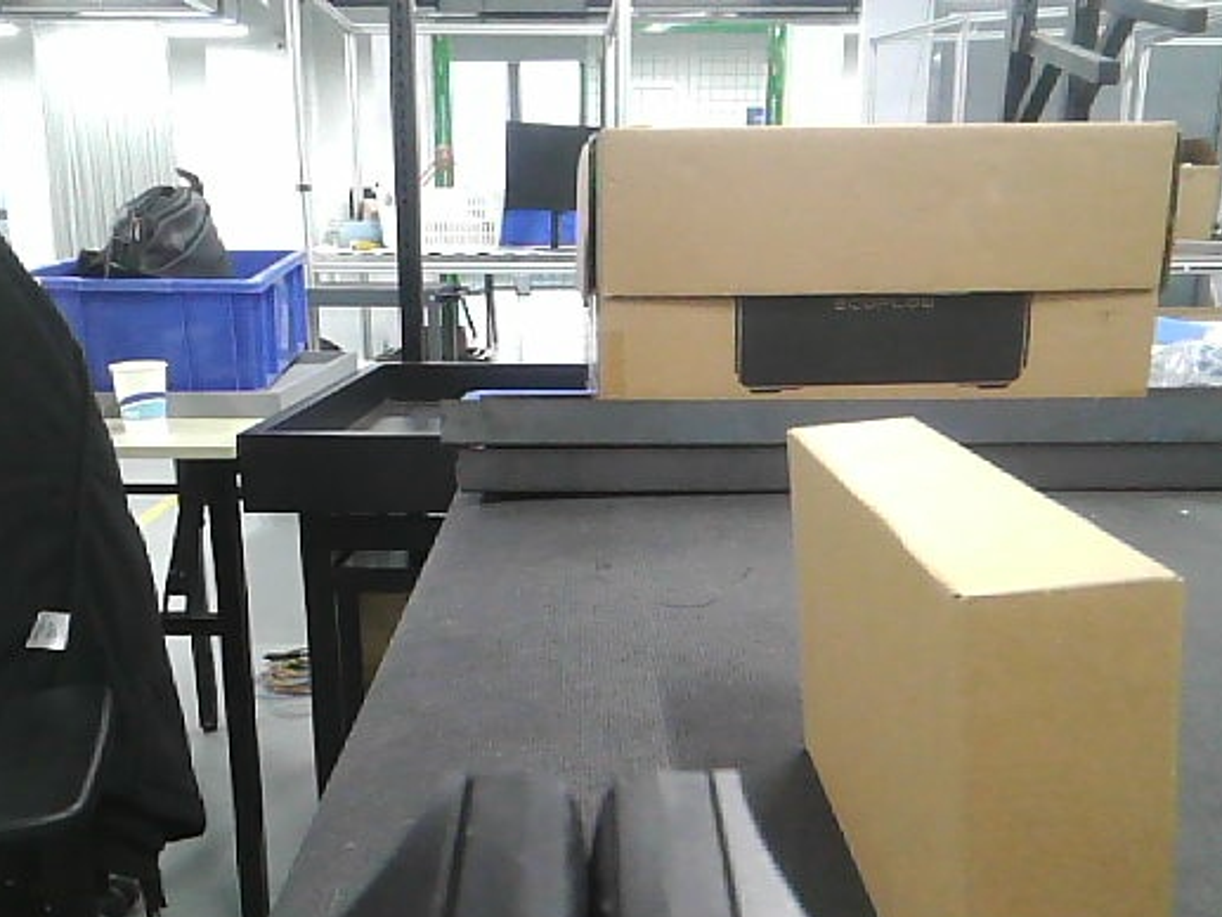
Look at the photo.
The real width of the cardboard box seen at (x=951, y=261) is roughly 22.4 cm.
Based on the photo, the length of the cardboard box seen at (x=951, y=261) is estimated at 48.7 cm.
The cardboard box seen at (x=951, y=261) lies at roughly 98.4 cm from the camera.
